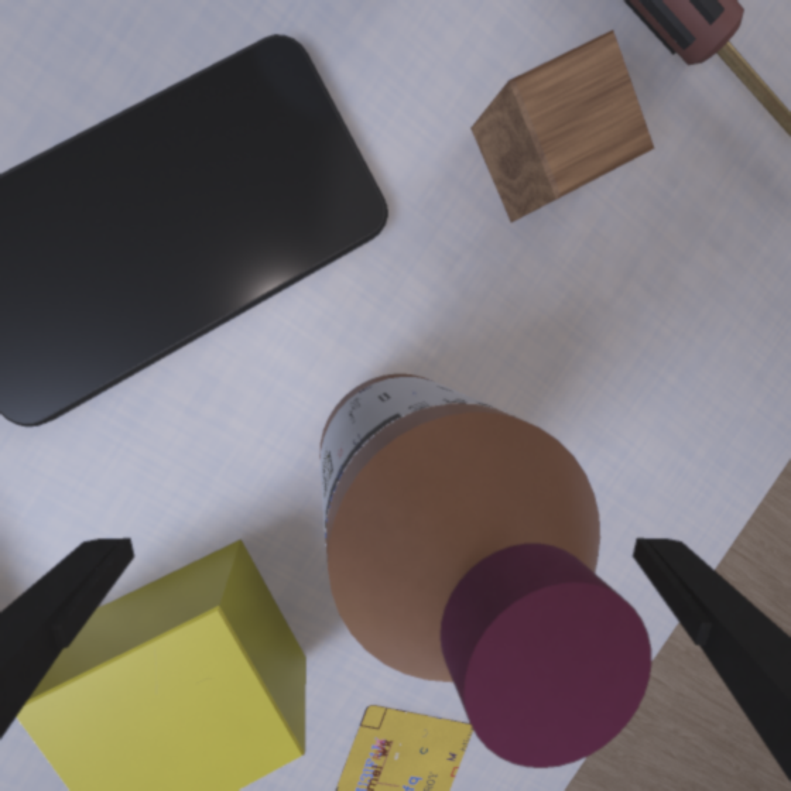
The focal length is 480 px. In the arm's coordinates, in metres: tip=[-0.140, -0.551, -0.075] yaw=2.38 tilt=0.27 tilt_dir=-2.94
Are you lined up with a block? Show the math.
Block: pixel (561, 126)
Where the gripper would land: (373, 510)
Offset right in the picture ≈ 0.066 m
Offset up in the picture ≈ 0.109 m
Picture right, in the arm's axes = (cos(yaw), sin(yaw)) = (cos(2.38), sin(2.38)) = (-0.724, 0.690)
Picture up, in the arm's axes = (-sin(yaw), cos(yaw)) = (-0.690, -0.724)
Move = offset right · picture right + offset up · picture up = 0.066 · (-0.724, 0.690) + 0.109 · (-0.690, -0.724) = (-0.123, -0.033) m
Target = tip + move = (-0.140, -0.551) + (-0.123, -0.033) = (-0.263, -0.584) m
Distance to move = √((-0.123)² + (-0.033)²) = 0.127 m
Lined up (within 0.02 m)? 0.127 ≥ 0.02, so no
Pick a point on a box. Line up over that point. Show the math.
Box: pixel (177, 687)
Where the gripper would land: (373, 510)
Offset right in the picture ≈ -0.057 m
Offset up in the picture ≈ -0.064 m
Picture right, in the arm's axes = (cos(yaw), sin(yaw)) = (cos(2.38), sin(2.38)) = (-0.724, 0.690)
Picture up, in the arm's axes = (-sin(yaw), cos(yaw)) = (-0.690, -0.724)
Move = offset right · picture right + offset up · picture up = -0.057 · (-0.724, 0.690) + (-0.064) · (-0.690, -0.724) = (0.085, 0.007) m
Target = tip + move = (-0.140, -0.551) + (0.085, 0.007) = (-0.055, -0.544) m
Distance to move = √(0.085² + 0.007²) = 0.085 m
Lined up before moving (within 0.02 m)? 0.085 ≥ 0.02, so no
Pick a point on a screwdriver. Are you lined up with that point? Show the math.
Screwdriver: pixel (705, 37)
Where the gripper would land: (373, 510)
Offset right in the picture ≈ 0.134 m
Offset up in the picture ≈ 0.154 m
Picture right, in the arm's axes = (cos(yaw), sin(yaw)) = (cos(2.38), sin(2.38)) = (-0.724, 0.690)
Picture up, in the arm's axes = (-sin(yaw), cos(yaw)) = (-0.690, -0.724)
Move = offset right · picture right + offset up · picture up = 0.134 · (-0.724, 0.690) + 0.154 · (-0.690, -0.724) = (-0.203, -0.019) m
Target = tip + move = (-0.140, -0.551) + (-0.203, -0.019) = (-0.343, -0.570) m
Distance to move = √((-0.203)² + (-0.019)²) = 0.204 m
Lined up (within 0.02 m)? 0.204 ≥ 0.02, so no
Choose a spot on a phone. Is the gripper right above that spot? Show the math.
Phone: pixel (173, 225)
Where the gripper would land: (373, 510)
Offset right in the picture ≈ -0.061 m
Offset up in the picture ≈ 0.080 m
Picture right, in the arm's axes = (cos(yaw), sin(yaw)) = (cos(2.38), sin(2.38)) = (-0.724, 0.690)
Picture up, in the arm's axes = (-sin(yaw), cos(yaw)) = (-0.690, -0.724)
Move = offset right · picture right + offset up · picture up = -0.061 · (-0.724, 0.690) + 0.080 · (-0.690, -0.724) = (-0.011, -0.100) m
Target = tip + move = (-0.140, -0.551) + (-0.011, -0.100) = (-0.151, -0.651) m
Distance to move = √((-0.011)² + (-0.100)²) = 0.101 m
Lined up (within 0.02 m)? 0.101 ≥ 0.02, so no
